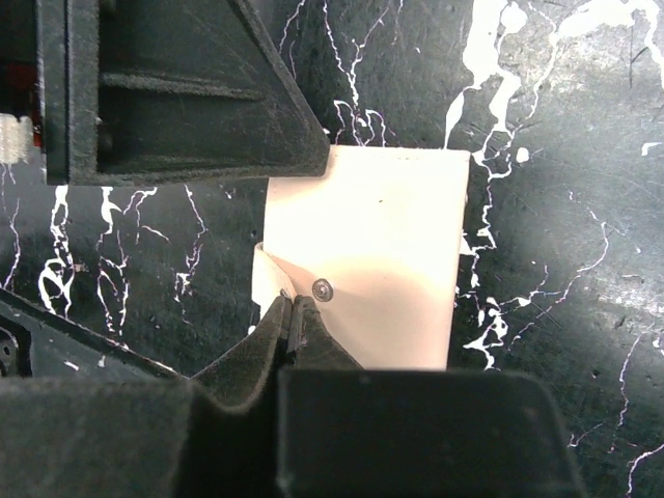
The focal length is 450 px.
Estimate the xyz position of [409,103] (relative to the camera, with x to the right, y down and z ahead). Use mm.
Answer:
(28, -52, 163)

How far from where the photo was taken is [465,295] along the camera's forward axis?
0.559 ft

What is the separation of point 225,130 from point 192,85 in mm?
18

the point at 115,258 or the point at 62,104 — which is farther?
the point at 115,258

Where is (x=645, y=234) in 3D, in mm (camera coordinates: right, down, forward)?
(100, -4, 146)

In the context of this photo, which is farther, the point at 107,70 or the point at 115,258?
the point at 115,258

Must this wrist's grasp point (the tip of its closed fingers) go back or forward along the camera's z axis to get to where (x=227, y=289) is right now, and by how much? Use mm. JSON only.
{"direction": "forward", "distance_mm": 61}

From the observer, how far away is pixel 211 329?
0.718 feet

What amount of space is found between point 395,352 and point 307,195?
0.07 metres

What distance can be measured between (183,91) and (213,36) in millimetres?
18

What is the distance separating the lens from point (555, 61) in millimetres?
144

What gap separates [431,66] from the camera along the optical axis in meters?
0.16

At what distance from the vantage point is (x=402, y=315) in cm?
16.0

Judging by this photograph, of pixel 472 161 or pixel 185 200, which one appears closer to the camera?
pixel 472 161

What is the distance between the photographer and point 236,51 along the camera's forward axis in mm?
116

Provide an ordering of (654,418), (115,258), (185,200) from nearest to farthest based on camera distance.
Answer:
(654,418) → (185,200) → (115,258)

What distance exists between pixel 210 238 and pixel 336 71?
0.305 ft

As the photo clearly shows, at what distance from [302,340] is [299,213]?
0.07 metres

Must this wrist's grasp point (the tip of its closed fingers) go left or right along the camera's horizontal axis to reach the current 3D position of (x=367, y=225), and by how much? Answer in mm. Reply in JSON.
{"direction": "right", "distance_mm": 25}

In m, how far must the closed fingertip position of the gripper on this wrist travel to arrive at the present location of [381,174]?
0.05

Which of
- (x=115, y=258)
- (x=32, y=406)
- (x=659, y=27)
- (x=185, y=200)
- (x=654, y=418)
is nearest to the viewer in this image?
(x=32, y=406)

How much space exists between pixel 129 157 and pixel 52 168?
0.83 inches

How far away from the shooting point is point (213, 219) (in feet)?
0.67

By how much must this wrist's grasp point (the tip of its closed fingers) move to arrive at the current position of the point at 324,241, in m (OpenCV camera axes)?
(0.010, -0.022, 0.015)

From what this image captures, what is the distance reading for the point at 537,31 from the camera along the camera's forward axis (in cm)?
14.4

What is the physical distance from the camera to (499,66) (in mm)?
150

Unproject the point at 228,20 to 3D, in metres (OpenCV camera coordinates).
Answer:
(-0.026, -0.057, 0.112)
